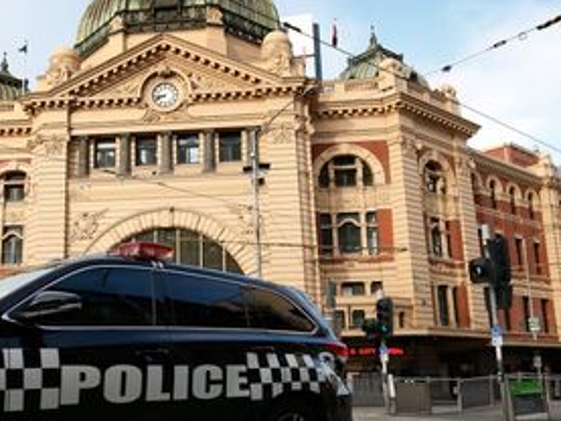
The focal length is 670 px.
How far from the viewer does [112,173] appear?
1234 inches

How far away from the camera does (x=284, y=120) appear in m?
32.7

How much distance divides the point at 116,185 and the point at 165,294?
2767 centimetres

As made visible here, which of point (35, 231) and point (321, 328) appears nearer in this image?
point (321, 328)

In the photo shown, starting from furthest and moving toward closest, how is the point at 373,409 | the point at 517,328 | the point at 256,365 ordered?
the point at 517,328 > the point at 373,409 > the point at 256,365

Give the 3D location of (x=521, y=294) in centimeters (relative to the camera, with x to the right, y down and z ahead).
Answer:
(1417, 500, 4201)

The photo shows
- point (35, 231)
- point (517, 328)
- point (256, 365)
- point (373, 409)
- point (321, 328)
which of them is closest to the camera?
point (256, 365)

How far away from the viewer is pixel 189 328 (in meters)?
5.13

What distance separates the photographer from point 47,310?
4.27 m

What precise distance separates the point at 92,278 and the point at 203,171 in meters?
27.8

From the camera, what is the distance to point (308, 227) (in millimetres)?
31647

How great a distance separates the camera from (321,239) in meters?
34.3

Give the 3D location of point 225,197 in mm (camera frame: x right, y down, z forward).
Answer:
(-2672, -642, 31807)

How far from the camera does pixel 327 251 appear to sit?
3410cm

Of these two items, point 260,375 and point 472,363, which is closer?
point 260,375

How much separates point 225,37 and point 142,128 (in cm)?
739

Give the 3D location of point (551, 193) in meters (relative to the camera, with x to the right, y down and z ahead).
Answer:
(17.85, -1.16, 47.21)

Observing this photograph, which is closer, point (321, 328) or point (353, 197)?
point (321, 328)

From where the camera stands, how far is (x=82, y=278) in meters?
4.67

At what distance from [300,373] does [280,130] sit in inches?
1076

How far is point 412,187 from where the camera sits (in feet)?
115

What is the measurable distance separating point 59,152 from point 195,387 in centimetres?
2943

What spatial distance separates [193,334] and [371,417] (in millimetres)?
14898
